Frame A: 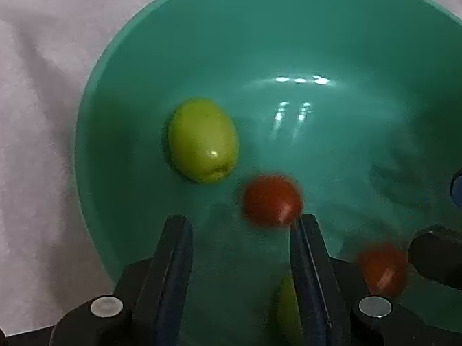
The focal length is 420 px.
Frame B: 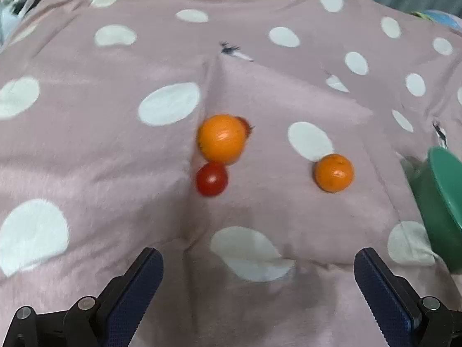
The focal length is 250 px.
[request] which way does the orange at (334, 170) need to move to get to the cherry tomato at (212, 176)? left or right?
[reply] left
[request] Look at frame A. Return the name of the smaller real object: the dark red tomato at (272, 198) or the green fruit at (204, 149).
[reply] the dark red tomato
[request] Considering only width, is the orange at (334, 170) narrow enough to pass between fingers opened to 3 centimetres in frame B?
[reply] nope
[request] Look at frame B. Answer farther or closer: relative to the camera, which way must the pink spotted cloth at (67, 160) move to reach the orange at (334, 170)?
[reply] farther
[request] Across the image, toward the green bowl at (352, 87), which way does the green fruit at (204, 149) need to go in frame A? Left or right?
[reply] right
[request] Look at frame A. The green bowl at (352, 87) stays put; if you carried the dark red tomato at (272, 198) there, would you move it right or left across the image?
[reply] right
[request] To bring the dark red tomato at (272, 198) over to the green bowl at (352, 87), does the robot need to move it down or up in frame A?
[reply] up
